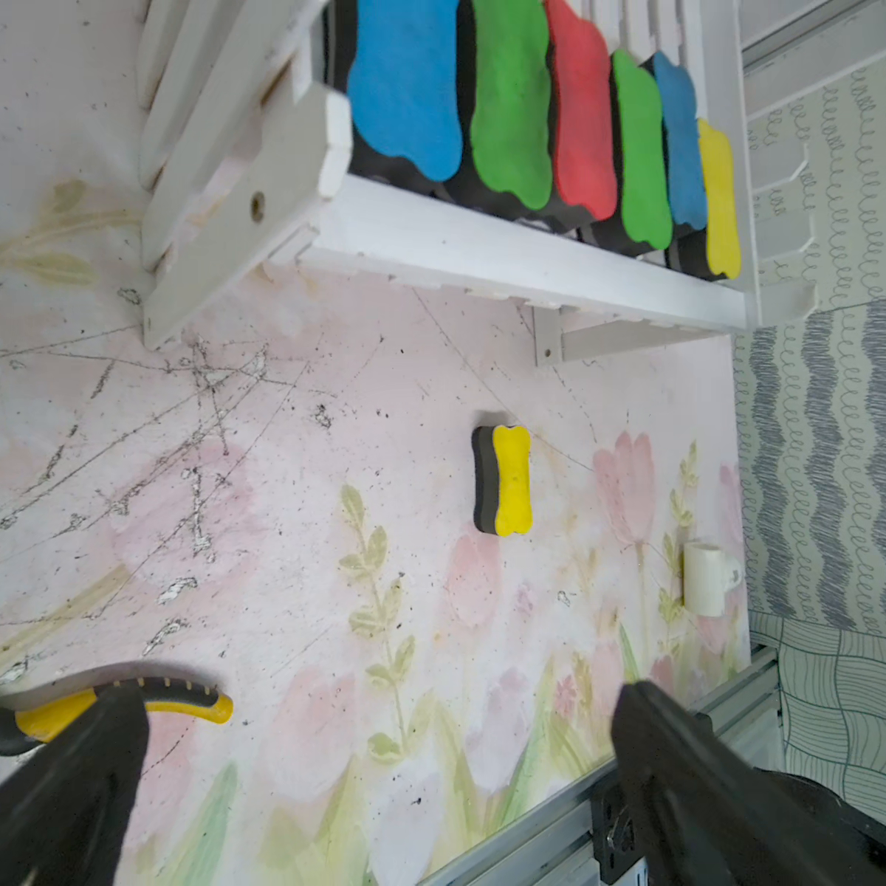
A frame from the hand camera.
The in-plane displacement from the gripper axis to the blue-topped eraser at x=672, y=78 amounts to 5.2 inches right and 4.7 inches up.
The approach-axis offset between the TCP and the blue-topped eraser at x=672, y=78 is 7.9 inches.
